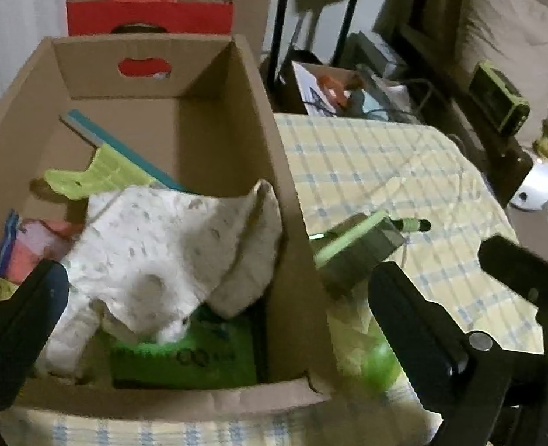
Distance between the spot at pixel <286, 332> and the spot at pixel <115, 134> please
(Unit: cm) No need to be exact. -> 28
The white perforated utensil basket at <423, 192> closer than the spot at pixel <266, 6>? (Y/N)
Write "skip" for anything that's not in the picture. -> skip
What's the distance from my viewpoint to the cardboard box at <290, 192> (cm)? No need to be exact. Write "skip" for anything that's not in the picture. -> 23
